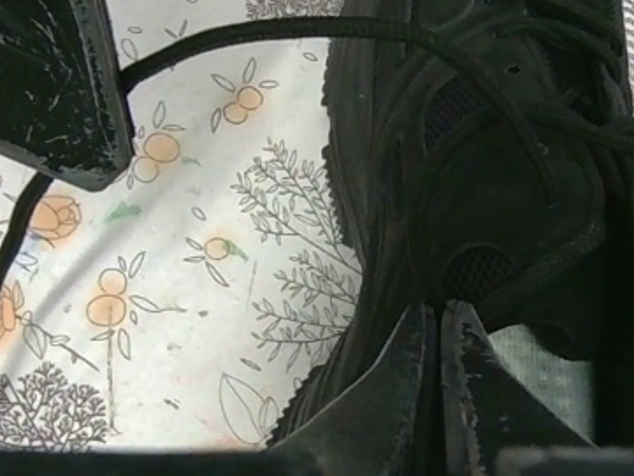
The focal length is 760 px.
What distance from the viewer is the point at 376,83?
213 mm

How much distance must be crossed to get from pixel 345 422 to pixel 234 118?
21.4 centimetres

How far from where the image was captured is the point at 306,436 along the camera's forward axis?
86 mm

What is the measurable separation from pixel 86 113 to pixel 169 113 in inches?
5.19

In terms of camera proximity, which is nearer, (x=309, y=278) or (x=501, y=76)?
(x=501, y=76)

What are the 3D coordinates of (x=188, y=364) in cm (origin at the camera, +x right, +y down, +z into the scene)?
(-4.2, 4.3, 26.9)

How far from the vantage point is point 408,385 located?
100mm

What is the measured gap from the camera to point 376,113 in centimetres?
20.7

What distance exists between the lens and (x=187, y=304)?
10.79 inches

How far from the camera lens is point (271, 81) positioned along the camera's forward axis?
29.3 cm

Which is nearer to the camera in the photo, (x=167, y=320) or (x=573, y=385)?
(x=573, y=385)

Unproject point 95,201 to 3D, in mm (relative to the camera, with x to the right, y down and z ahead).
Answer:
(-76, -13, 283)

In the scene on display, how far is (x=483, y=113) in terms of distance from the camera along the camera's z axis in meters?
0.175

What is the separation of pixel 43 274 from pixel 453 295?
0.167 meters

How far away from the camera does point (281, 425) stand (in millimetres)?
255

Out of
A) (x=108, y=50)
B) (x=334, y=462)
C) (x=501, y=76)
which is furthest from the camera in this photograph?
(x=501, y=76)

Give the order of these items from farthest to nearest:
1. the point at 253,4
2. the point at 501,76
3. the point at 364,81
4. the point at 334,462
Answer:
the point at 253,4 > the point at 364,81 > the point at 501,76 > the point at 334,462

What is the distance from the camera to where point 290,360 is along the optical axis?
269 mm

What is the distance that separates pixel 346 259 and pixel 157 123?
0.279 feet

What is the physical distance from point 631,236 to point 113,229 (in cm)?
18.2

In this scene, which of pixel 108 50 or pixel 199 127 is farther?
pixel 199 127

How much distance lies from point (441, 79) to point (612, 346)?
0.251 ft

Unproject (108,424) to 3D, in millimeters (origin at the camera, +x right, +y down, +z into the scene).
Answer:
(-67, 61, 265)
